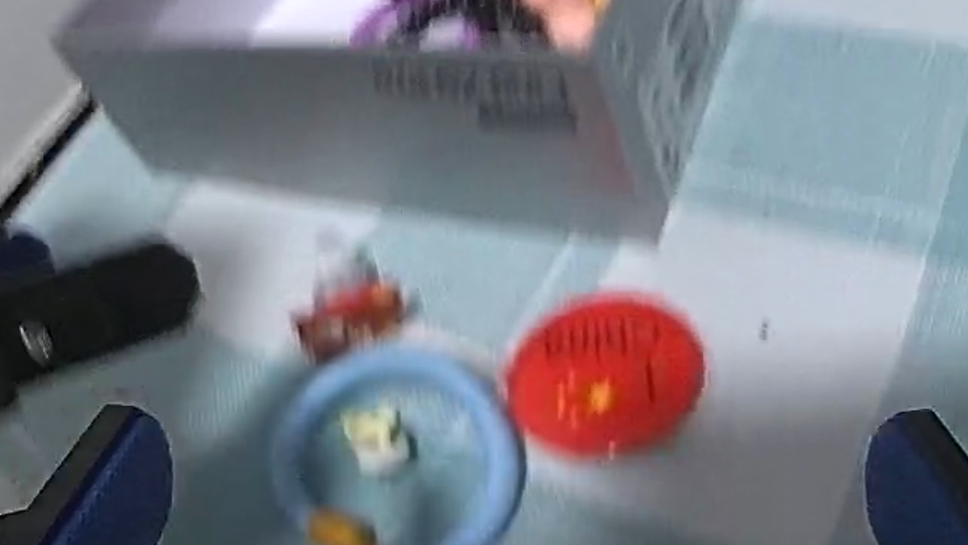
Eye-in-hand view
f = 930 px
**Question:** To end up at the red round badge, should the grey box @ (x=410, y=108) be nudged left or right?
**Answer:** right

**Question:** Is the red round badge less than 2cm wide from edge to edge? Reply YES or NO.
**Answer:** NO

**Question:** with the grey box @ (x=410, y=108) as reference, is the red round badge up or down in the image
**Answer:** down

